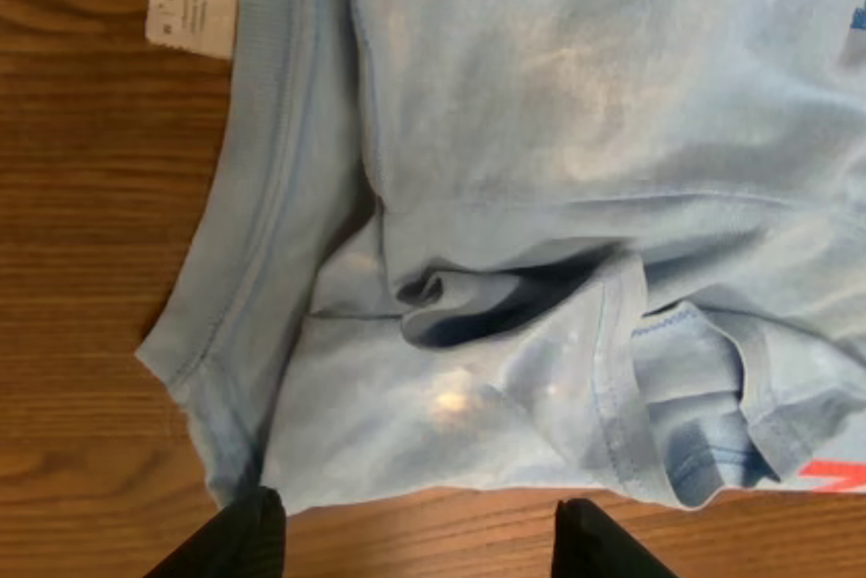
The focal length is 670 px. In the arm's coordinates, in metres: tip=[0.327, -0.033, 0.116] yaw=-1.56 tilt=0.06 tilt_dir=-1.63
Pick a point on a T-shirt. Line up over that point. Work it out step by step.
T-shirt: pixel (636, 237)
Where the gripper would land: (397, 216)
Gap right in the image ≈ 0.078 m
Gap up in the image ≈ -0.008 m
Image right, in the arm's axes = (cos(yaw), sin(yaw)) = (cos(-1.56), sin(-1.56)) = (0.011, -1.000)
Image up, in the arm's axes = (-sin(yaw), cos(yaw)) = (1.000, 0.011)
Move = gap right × image right + gap up × image up = 0.078 × (0.011, -1.000) + (-0.008) × (1.000, 0.011) = (-0.007, -0.078) m
New position = tip + move = (0.327, -0.033) + (-0.007, -0.078) = (0.320, -0.111) m
Distance to move = √((-0.007)² + (-0.078)²) = 0.078 m
Lined up to begin with (within 0.02 m)? 0.078 ≥ 0.02, so no
